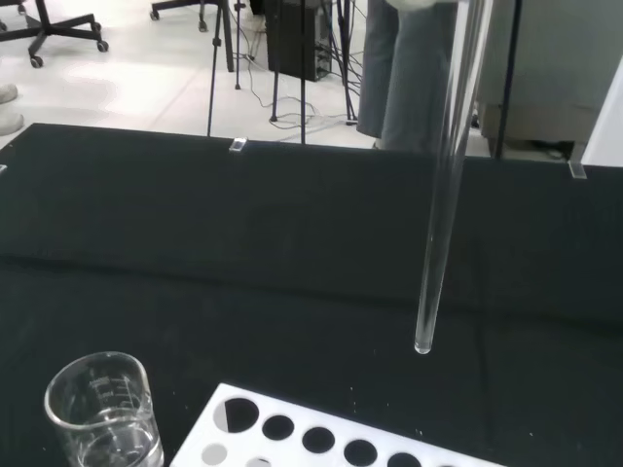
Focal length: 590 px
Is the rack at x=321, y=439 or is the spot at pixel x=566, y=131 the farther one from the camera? The spot at pixel x=566, y=131.
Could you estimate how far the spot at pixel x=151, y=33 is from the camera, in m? 3.56 m from the camera.
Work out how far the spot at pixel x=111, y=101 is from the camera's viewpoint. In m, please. 2.77 m from the camera.
